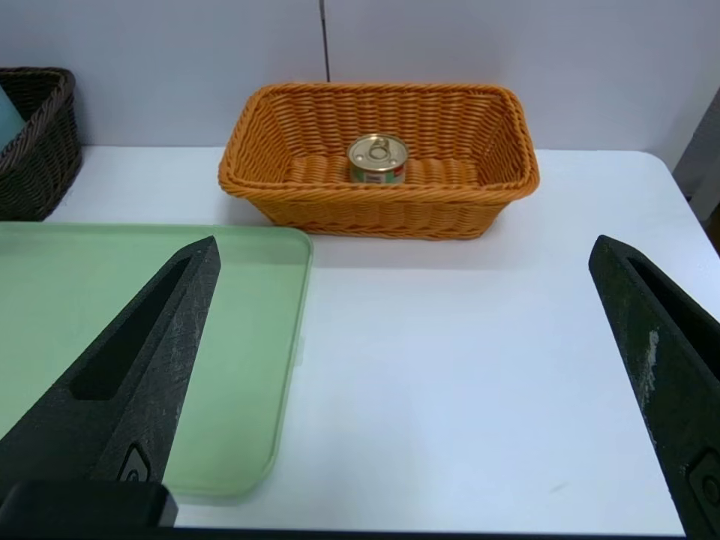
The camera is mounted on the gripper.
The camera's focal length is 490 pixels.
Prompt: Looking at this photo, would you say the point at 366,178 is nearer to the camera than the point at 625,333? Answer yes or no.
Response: No

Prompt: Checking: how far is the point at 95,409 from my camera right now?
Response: 69 millimetres from the camera.

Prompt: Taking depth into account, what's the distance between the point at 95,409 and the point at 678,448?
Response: roughly 93 millimetres

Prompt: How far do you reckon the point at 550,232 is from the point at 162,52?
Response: That's roughly 470 millimetres.

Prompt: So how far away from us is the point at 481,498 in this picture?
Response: It's roughly 334 millimetres from the lens.

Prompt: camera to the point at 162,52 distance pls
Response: About 547 millimetres.

